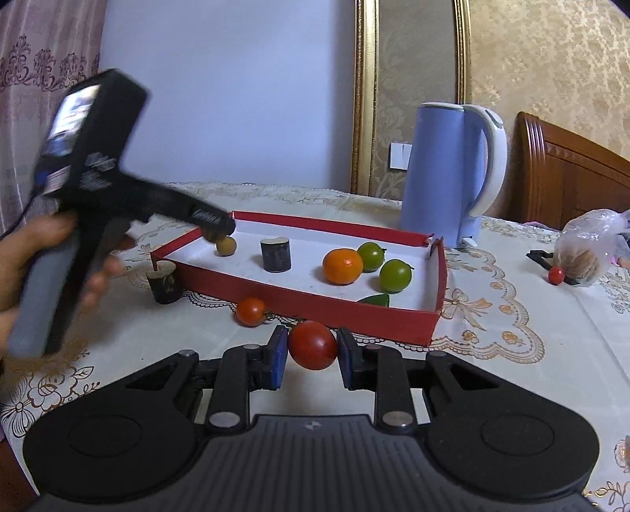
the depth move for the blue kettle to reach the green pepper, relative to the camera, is closer
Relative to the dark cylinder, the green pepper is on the right in the image.
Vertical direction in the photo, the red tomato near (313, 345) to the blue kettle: up.
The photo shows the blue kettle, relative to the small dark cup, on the right.
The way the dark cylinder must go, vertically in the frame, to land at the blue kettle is up.
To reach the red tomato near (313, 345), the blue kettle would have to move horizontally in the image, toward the left.
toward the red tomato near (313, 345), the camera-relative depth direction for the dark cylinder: closer
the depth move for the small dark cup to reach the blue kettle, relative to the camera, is farther
